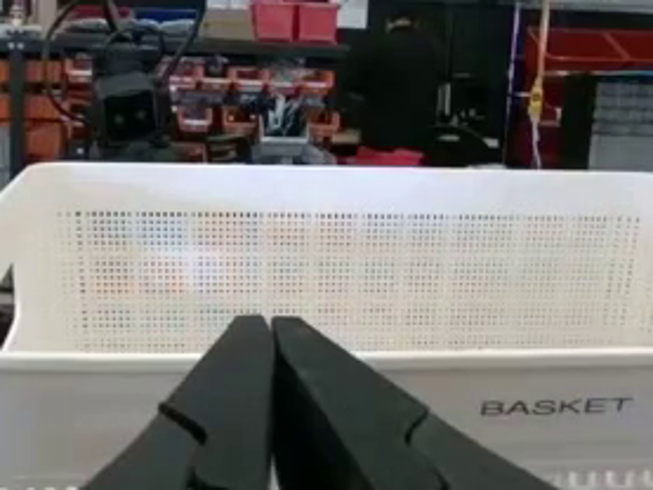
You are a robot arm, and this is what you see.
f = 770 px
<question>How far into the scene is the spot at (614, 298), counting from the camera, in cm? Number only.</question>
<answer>45.4</answer>
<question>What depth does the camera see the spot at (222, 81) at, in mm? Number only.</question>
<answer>2238</answer>
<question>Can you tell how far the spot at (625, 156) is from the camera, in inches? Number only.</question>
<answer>99.2</answer>
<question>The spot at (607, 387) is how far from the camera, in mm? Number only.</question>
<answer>157</answer>
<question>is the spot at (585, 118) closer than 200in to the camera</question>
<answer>yes</answer>
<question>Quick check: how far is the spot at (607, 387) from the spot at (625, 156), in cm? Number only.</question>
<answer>252.9</answer>
